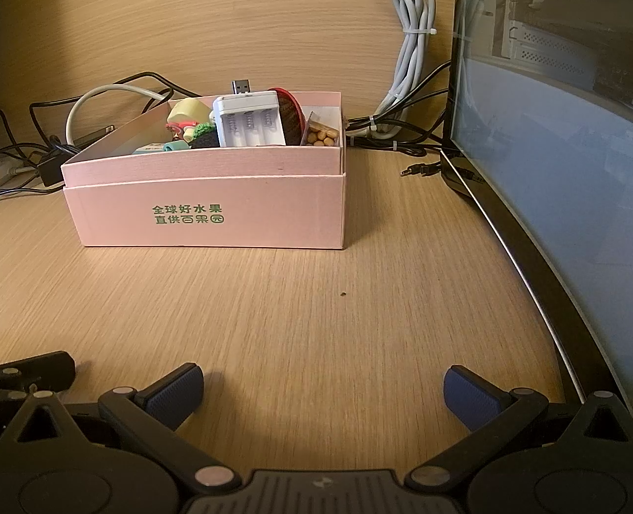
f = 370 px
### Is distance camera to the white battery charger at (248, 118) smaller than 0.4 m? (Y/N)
Y

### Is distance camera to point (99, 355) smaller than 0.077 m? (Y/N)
N

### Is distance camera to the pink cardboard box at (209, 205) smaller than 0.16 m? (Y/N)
N

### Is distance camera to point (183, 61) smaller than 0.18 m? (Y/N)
N

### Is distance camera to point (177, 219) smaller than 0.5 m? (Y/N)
Y

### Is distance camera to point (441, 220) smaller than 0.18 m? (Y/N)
N

